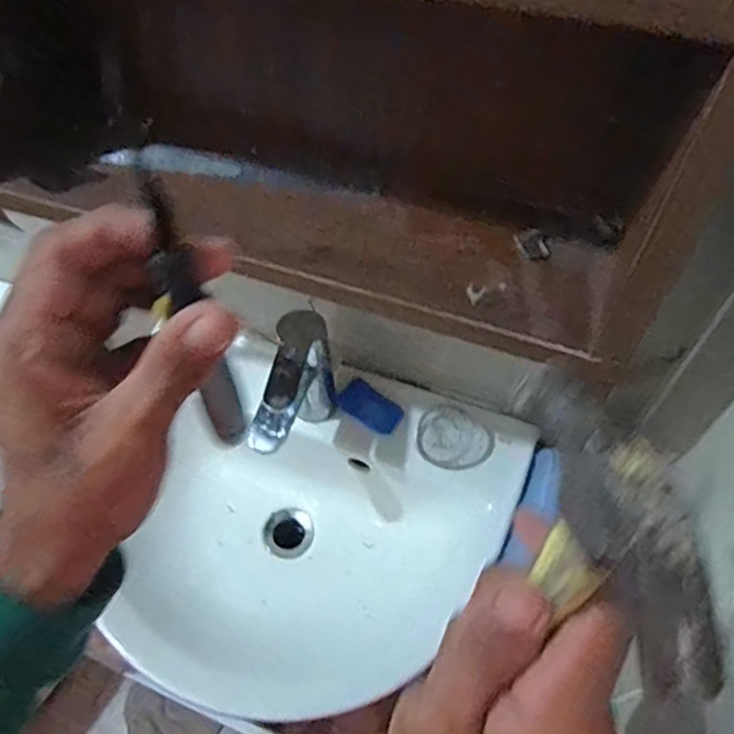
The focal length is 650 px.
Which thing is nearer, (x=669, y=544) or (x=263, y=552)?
(x=669, y=544)

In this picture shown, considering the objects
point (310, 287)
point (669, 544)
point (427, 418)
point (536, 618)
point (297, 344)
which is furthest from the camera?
point (427, 418)

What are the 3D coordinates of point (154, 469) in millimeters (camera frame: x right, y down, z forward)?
(-87, 42, 257)

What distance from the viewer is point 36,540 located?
0.245 m

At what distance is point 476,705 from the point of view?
23.6cm

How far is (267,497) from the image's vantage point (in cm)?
79.7

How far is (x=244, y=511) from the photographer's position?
0.791 meters

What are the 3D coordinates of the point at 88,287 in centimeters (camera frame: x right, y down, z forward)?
(-11.1, -3.2, 25.1)

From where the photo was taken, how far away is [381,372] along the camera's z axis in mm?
758

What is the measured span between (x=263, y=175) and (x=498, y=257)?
0.631 ft

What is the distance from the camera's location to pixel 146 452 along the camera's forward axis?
0.817 feet

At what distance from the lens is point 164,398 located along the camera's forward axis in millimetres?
241

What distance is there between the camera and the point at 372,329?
74.0cm

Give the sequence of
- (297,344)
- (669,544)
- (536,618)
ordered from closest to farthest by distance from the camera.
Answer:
(669,544)
(536,618)
(297,344)

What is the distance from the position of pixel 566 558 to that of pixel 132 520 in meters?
0.170

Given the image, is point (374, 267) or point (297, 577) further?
point (297, 577)

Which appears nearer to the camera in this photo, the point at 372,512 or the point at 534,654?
the point at 534,654

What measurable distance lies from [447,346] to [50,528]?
1.832ft

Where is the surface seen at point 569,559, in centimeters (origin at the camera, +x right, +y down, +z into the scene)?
(6.9, 6.6, 22.4)

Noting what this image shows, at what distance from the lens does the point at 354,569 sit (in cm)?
76.1

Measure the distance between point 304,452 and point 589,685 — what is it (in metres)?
0.599

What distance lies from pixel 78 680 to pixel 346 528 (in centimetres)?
81.4

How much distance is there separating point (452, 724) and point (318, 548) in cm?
55.7
